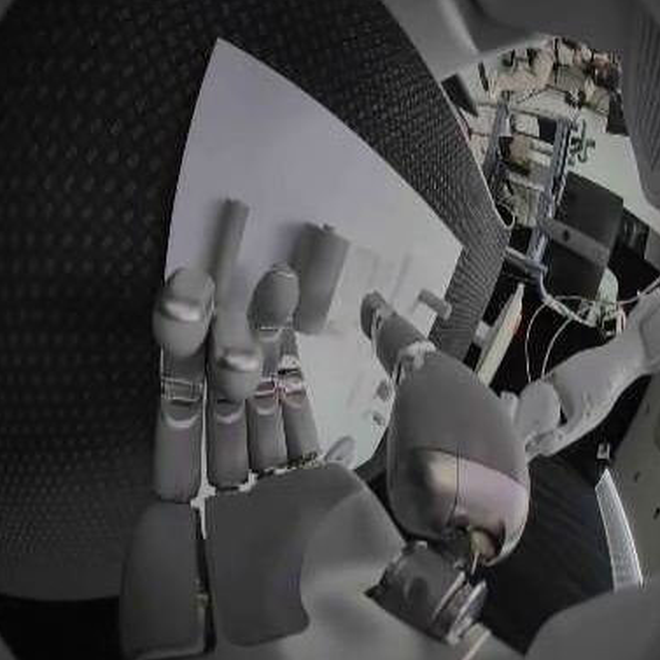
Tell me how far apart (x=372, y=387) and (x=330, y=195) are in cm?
22.7

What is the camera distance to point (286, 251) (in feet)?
0.522

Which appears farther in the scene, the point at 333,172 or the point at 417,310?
the point at 417,310

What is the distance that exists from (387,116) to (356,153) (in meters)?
0.047

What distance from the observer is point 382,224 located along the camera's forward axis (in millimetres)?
206

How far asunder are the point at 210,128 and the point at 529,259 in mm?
1277

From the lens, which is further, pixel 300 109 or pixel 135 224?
pixel 300 109

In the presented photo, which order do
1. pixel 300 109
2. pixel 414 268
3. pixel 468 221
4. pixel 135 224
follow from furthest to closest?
pixel 468 221 → pixel 414 268 → pixel 300 109 → pixel 135 224

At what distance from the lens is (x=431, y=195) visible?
243 mm

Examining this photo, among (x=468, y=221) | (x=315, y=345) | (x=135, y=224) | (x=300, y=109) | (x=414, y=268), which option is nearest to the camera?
(x=135, y=224)

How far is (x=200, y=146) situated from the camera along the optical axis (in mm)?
99

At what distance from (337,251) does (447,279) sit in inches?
10.78

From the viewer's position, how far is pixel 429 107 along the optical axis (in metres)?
0.186

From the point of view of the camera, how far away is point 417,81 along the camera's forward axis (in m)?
0.164

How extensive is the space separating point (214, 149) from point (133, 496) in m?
0.251

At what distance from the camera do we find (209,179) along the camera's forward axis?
0.359ft

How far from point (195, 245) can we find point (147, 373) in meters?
0.082

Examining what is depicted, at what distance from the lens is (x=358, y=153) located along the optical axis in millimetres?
160

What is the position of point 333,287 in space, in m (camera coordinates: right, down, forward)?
(0.002, -0.023, 0.158)

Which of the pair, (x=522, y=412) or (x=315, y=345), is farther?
(x=522, y=412)

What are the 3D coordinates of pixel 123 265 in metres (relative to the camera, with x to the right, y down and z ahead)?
(-0.119, -0.030, 0.101)

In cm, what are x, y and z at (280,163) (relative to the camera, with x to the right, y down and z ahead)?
(-3.0, -8.4, 13.1)

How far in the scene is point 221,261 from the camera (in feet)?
0.394
